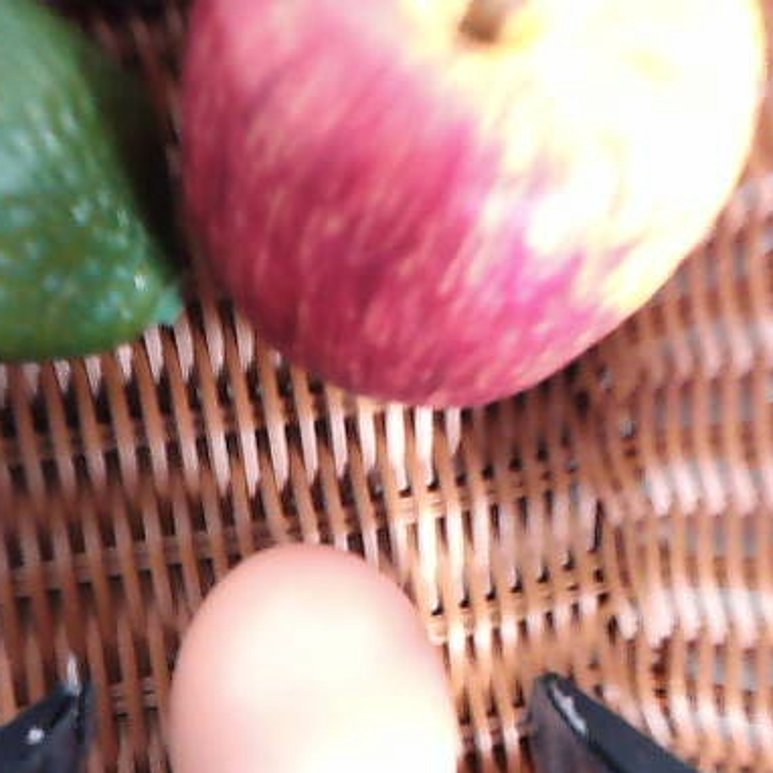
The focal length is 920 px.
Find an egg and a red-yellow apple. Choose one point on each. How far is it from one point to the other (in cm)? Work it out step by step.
Egg: at (316, 743), depth ≈ 12.4 cm
Red-yellow apple: at (442, 191), depth ≈ 9.4 cm
Offset across the image ≈ 6.6 cm
Depth offset = 12.4 − 9.4 = 3.0 cm
Distance = √(offset across the image² + depth offset²) = √(6.6² + 3.0²) = 7.2 cm
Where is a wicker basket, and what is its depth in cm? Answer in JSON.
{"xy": [693, 525], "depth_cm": 15.3}
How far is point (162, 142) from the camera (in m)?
0.13
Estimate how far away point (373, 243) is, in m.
0.10
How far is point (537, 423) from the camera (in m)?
0.17
